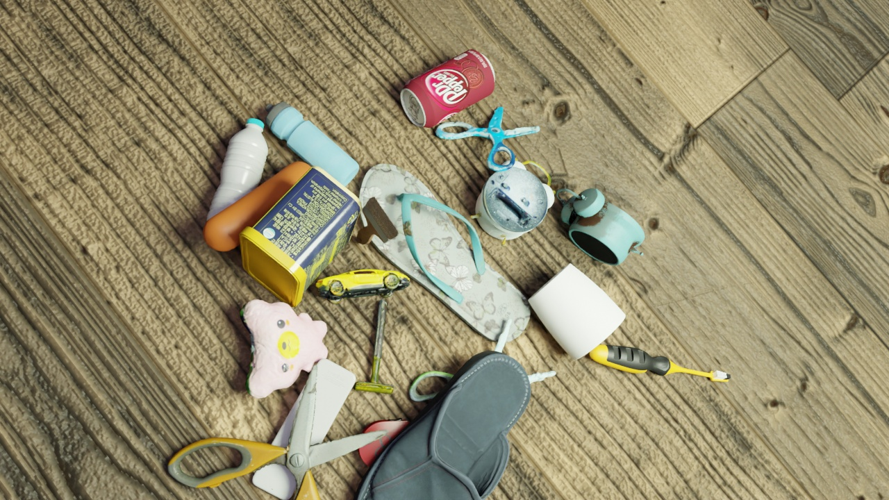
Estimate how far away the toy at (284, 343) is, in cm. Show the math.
Opposite edges: (259, 299), (259, 399)
Physical span across the view ≈ 10.6 cm
Span in the image = 399 - 299 = 100 px
Focal length ≈ 640 px
Depth = focal length * physical span / span in the image = 640 * 10.6 / 100 = 67.8 cm
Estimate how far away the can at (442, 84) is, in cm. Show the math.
Opposite edges: (405, 113), (491, 63)
Physical span across the view ≈ 12.6 cm
Span in the image = sqrt((491 - 405)^2 + (113 - 63)^2) = 99 px
Depth = focal length * physical span / span in the image = 640 * 12.6 / 99 = 81.5 cm
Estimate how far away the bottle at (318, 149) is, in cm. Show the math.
Opposite edges: (269, 107), (352, 179)
Physical span across the view ≈ 13.0 cm
Span in the image = sqrt((352 - 269)^2 + (179 - 107)^2) = 110 px
Depth = focal length * physical span / span in the image = 640 * 13.0 / 110 = 75.6 cm
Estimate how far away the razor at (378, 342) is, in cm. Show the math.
Opposite edges: (380, 299), (380, 393)
Physical span across the view ≈ 10.7 cm
Span in the image = 393 - 299 = 94 px
Depth = focal length * physical span / span in the image = 640 * 10.7 / 94 = 72.9 cm
